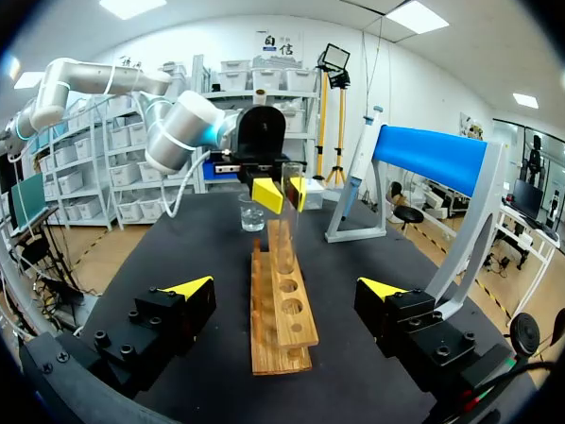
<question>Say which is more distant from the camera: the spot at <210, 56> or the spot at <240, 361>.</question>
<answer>Farther: the spot at <210, 56></answer>
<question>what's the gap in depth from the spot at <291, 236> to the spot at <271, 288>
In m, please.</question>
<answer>0.081 m more distance.</answer>
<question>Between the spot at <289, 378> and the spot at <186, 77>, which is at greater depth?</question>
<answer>The spot at <186, 77>, it's more distant.</answer>
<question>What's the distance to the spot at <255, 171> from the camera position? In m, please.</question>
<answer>That's 0.250 m.</answer>
